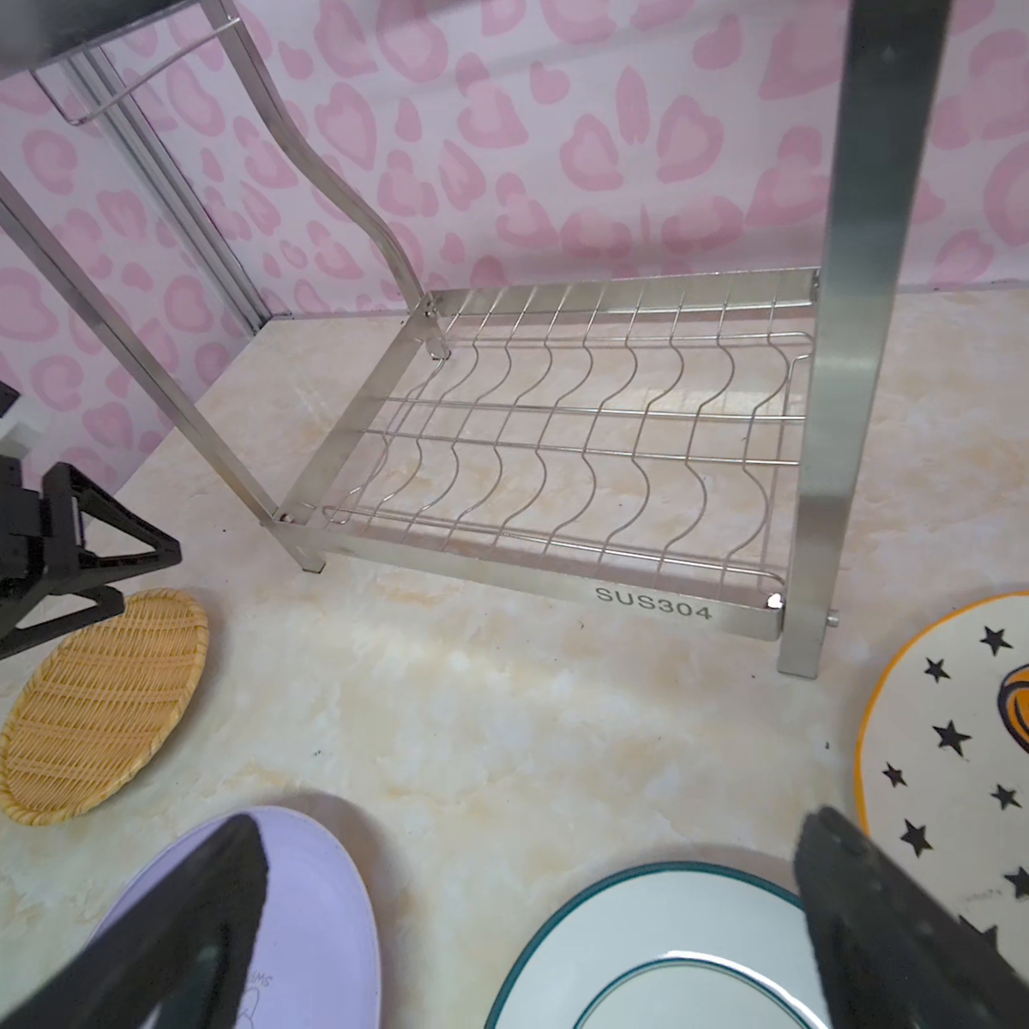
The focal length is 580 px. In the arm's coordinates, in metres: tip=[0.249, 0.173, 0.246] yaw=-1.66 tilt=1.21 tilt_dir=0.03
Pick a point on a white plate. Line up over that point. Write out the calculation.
White plate: at (681, 945)
Spot straight below the gripper: (671, 980)
Offset right in the image ≈ 0.007 m
Offset up in the image ≈ 0.012 m
Image right, in the arm's axes = (cos(yaw), sin(yaw)) = (cos(-1.66), sin(-1.66)) = (-0.089, -0.996)
Image up, in the arm's axes = (-sin(yaw), cos(yaw)) = (0.996, -0.089)
Move = offset right · image right + offset up · image up = 0.007 · (-0.089, -0.996) + 0.012 · (0.996, -0.089) = (0.011, -0.008) m
Goal = tip + move = (0.249, 0.173) + (0.011, -0.008) = (0.260, 0.165) m
Length of the move = √(0.011² + (-0.008)²) = 0.014 m
Lined up to begin with (within 0.02 m)? 0.014 < 0.02, so yes
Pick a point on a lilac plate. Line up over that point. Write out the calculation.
Lilac plate: at (315, 966)
Spot straight below the gripper: (671, 980)
Offset right in the image ≈ -0.186 m
Offset up in the image ≈ 0.011 m
Image right, in the arm's axes = (cos(yaw), sin(yaw)) = (cos(-1.66), sin(-1.66)) = (-0.089, -0.996)
Image up, in the arm's axes = (-sin(yaw), cos(yaw)) = (0.996, -0.089)
Move = offset right · image right + offset up · image up = -0.186 · (-0.089, -0.996) + 0.011 · (0.996, -0.089) = (0.028, 0.184) m
Goal = tip + move = (0.249, 0.173) + (0.028, 0.184) = (0.277, 0.357) m
Length of the move = √(0.028² + 0.184²) = 0.186 m
Lined up to begin with (within 0.02 m)? 0.186 ≥ 0.02, so no
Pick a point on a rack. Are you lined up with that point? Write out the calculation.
Rack: at (584, 441)
Spot straight below the gripper: (671, 980)
Offset right in the image ≈ -0.012 m
Offset up in the image ≈ 0.344 m
Image right, in the arm's axes = (cos(yaw), sin(yaw)) = (cos(-1.66), sin(-1.66)) = (-0.089, -0.996)
Image up, in the arm's axes = (-sin(yaw), cos(yaw)) = (0.996, -0.089)
Move = offset right · image right + offset up · image up = -0.012 · (-0.089, -0.996) + 0.344 · (0.996, -0.089) = (0.344, -0.019) m
Goal = tip + move = (0.249, 0.173) + (0.344, -0.019) = (0.593, 0.154) m
Length of the move = √(0.344² + (-0.019)²) = 0.345 m
Lined up (within 0.02 m)? 0.345 ≥ 0.02, so no
